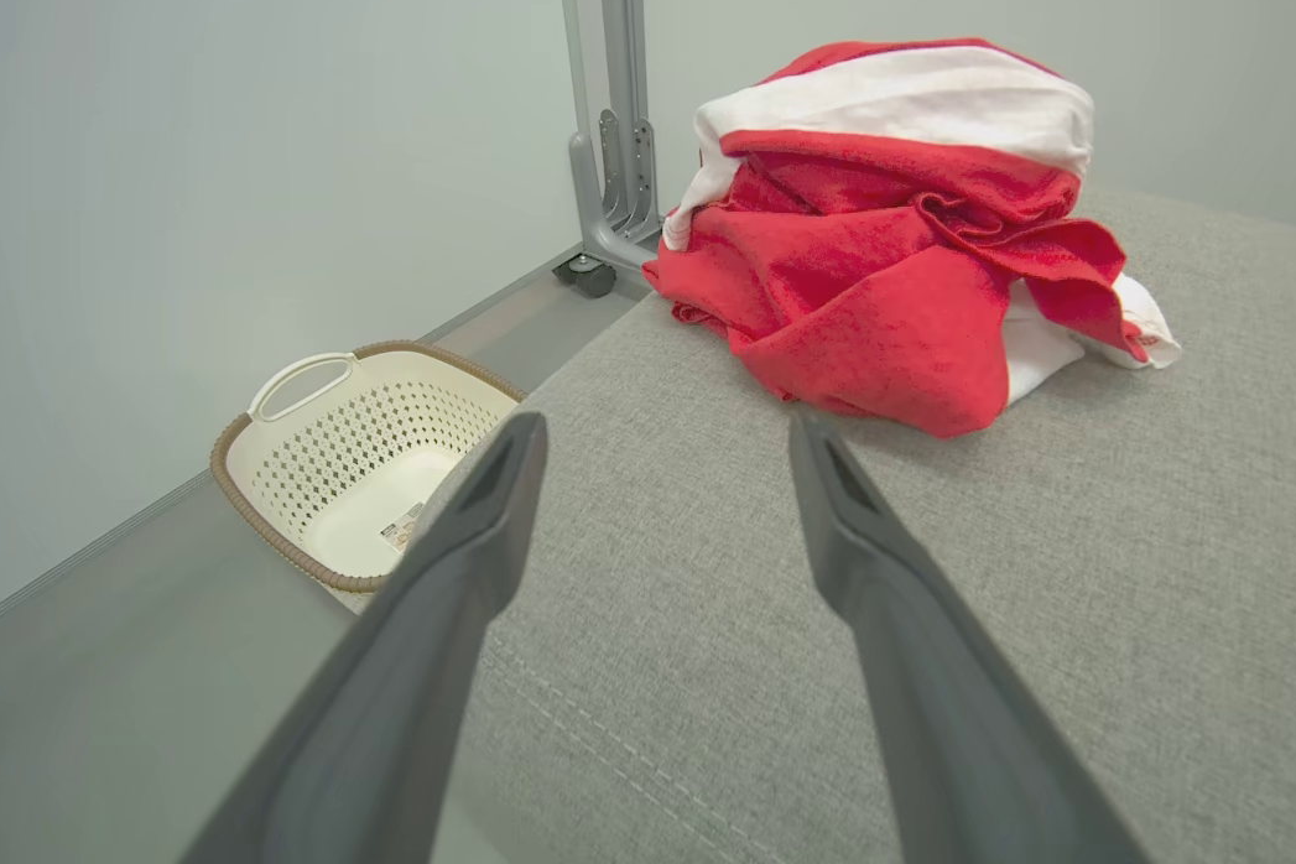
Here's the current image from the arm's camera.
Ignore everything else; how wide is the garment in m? about 0.175 m
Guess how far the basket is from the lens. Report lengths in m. about 0.623 m
